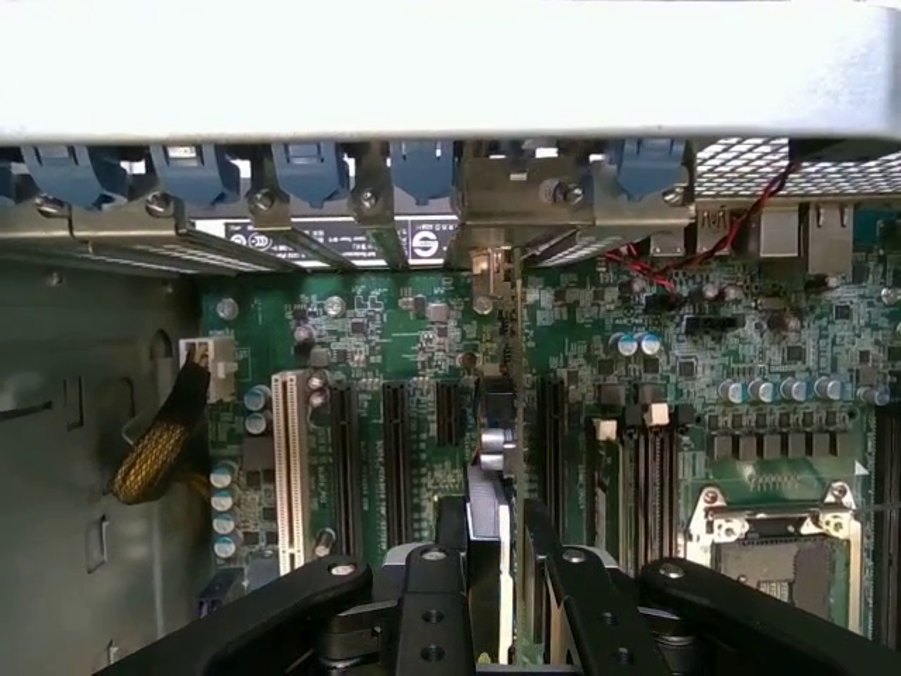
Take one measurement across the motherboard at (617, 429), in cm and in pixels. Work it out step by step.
Physical span ~ 27.7 cm
Edge pixels: (211, 442), (887, 421)
Span in pixels = sqrt((887 - 211)**2 + (442 - 421)**2) = 676 px
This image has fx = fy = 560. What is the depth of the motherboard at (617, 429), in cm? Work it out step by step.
Distance from the camera = focal length * physical span / span in pixels = 560 * 27.7 / 676 = 22.9 cm
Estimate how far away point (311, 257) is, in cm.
17.2
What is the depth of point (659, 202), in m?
0.11
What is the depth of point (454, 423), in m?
0.22
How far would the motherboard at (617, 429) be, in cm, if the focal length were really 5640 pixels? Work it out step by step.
Distance from the camera = focal length * physical span / span in pixels = 5640 * 27.7 / 676 = 231.1 cm
